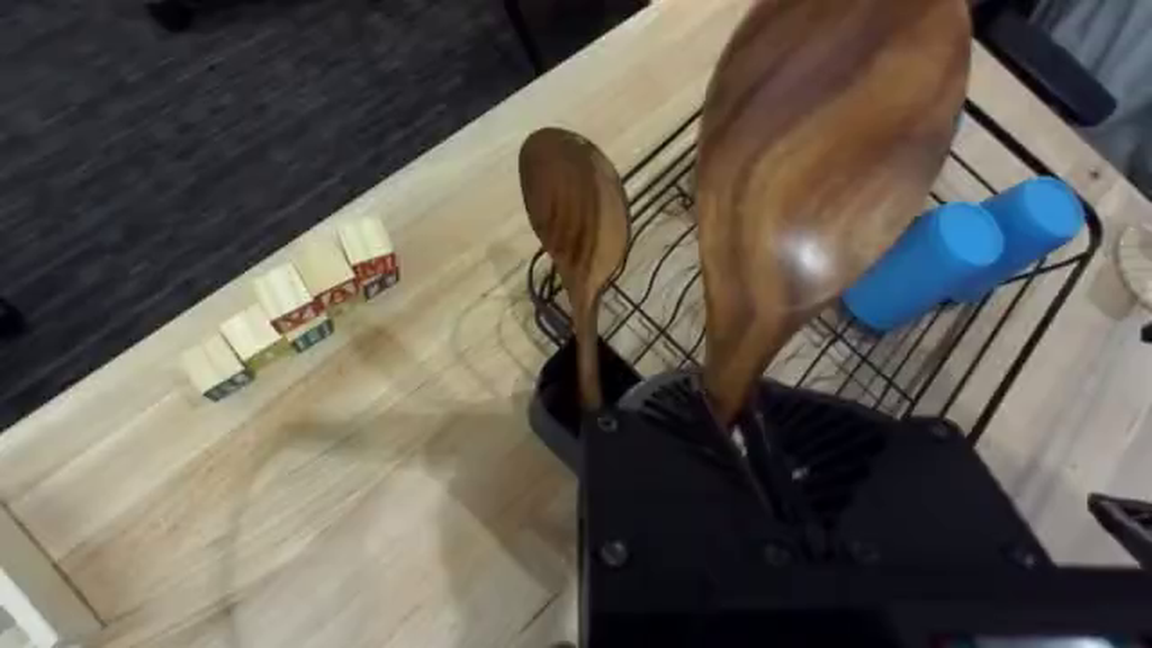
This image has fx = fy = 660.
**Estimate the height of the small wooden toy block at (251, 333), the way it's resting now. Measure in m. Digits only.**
0.030

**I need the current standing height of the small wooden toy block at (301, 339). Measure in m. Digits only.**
0.027

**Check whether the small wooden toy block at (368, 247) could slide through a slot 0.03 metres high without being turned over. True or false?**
false

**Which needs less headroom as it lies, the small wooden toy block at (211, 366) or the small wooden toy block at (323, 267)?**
small wooden toy block at (211, 366)

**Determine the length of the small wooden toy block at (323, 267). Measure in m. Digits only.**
0.054

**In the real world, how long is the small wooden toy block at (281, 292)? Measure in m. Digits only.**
0.041

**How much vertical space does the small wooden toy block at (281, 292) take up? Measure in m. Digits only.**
0.059

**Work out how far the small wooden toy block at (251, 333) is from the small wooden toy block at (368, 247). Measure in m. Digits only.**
0.095

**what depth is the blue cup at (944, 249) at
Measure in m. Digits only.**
0.454

